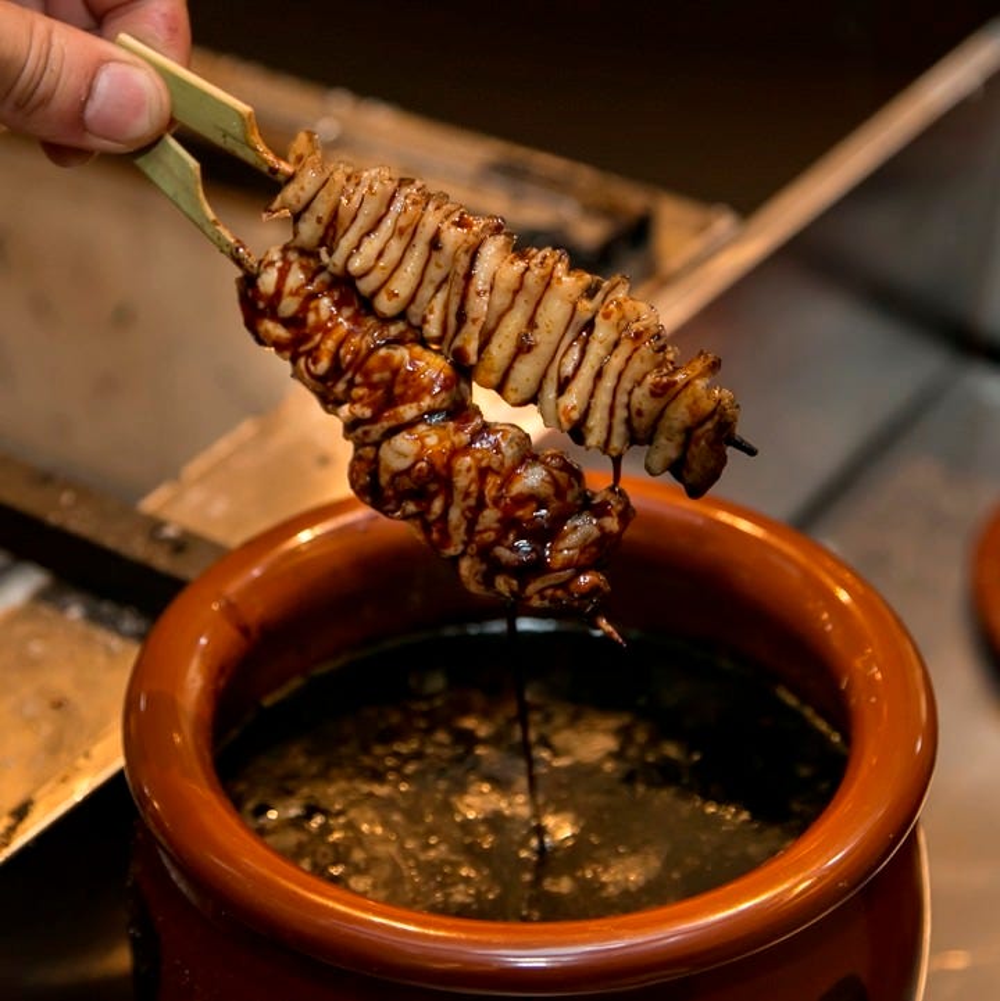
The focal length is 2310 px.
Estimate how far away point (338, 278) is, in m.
0.44
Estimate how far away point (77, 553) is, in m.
0.57
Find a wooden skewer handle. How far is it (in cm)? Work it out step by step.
Pixel: (211, 111)
Endpoints: (121, 34), (288, 177)
Size in the image = √((288 - 121)² + (177 - 34)²) = 220 px
Real size ≈ 4.2 cm
Distance from the camera = focal length × real size / size in the image = 2310 × 4.2 / 220 = 44.1 cm
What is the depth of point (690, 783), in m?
0.48
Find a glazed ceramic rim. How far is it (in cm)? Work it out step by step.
Pixel: (574, 941)
Endpoints: (135, 797), (929, 775)
Size in the image = √((929 - 135)² + (797 - 775)²) = 794 px
Real size ≈ 14.4 cm
Distance from the camera = focal length × real size / size in the image = 2310 × 14.4 / 794 = 41.9 cm
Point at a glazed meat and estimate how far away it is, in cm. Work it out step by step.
Pixel: (515, 317)
Endpoints: (290, 179), (745, 446)
Size in the image = √((745 - 290)² + (446 - 179)²) = 528 px
Real size ≈ 9.7 cm
Distance from the camera = focal length × real size / size in the image = 2310 × 9.7 / 528 = 42.4 cm
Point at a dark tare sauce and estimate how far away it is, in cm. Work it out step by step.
Pixel: (597, 771)
Endpoints: (225, 776), (842, 765)
Size in the image = √((842 - 225)² + (776 - 765)²) = 617 px
Real size ≈ 12.9 cm
Distance from the camera = focal length × real size / size in the image = 2310 × 12.9 / 617 = 48.3 cm
